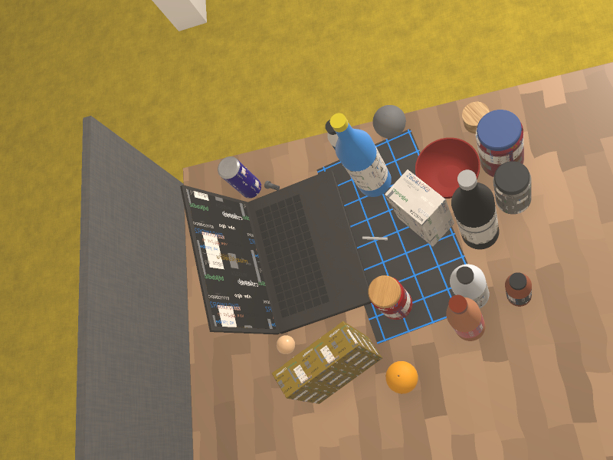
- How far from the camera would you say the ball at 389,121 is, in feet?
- 4.6 ft
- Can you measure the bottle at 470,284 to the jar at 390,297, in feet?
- 0.5 ft
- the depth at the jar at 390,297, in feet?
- 4.0 ft
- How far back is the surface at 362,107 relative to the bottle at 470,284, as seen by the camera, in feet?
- 4.6 ft
